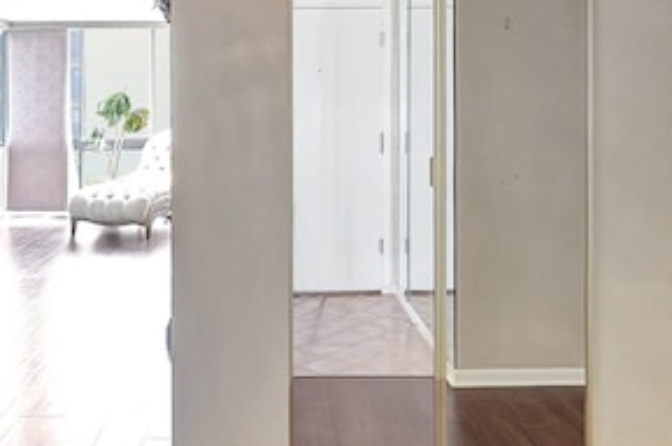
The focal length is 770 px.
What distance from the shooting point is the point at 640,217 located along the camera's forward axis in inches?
121

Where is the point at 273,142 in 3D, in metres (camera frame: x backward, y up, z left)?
(-2.79, 0.30, 0.23)

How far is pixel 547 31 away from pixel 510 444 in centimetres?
175

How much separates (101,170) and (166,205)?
210 centimetres

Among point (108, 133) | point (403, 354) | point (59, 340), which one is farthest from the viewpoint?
point (108, 133)

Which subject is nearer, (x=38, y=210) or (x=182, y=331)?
(x=182, y=331)

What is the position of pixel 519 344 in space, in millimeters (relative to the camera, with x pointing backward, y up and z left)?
(-3729, -544, -835)

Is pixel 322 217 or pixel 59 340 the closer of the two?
pixel 322 217

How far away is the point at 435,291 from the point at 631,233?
784mm

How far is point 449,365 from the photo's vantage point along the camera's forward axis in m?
3.73

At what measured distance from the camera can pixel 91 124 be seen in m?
9.73

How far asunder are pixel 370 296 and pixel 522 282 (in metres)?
0.76

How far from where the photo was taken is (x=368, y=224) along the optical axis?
10.7 feet

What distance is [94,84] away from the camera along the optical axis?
382 inches

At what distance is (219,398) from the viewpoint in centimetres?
289

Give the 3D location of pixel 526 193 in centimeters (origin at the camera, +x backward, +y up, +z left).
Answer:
(-352, 14, -84)

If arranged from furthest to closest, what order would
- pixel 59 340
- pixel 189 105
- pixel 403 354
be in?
pixel 59 340 > pixel 403 354 > pixel 189 105

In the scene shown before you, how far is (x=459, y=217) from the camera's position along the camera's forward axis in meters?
3.60

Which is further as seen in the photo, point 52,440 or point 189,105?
point 52,440

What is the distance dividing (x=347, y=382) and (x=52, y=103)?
25.1 ft

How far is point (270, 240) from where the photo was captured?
2.84 meters

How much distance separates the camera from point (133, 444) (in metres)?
3.40

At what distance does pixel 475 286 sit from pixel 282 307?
1.15 metres
